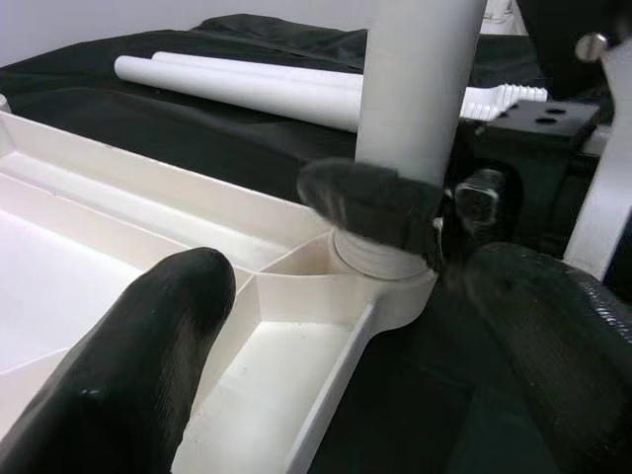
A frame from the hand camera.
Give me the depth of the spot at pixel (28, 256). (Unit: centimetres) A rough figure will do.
Roughly 23 centimetres from the viewpoint.
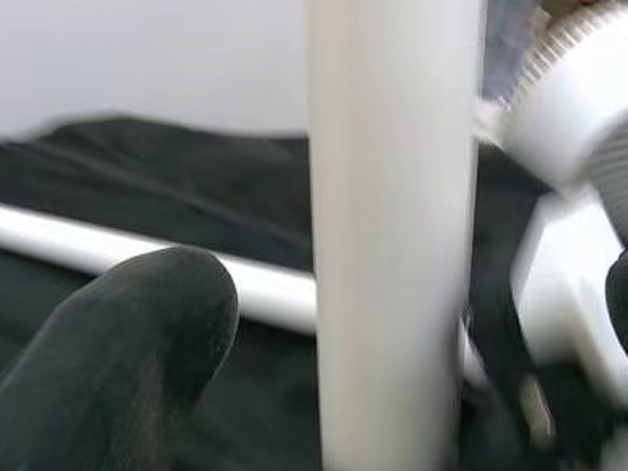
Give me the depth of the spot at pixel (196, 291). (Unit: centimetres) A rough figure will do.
Roughly 9 centimetres from the viewpoint.
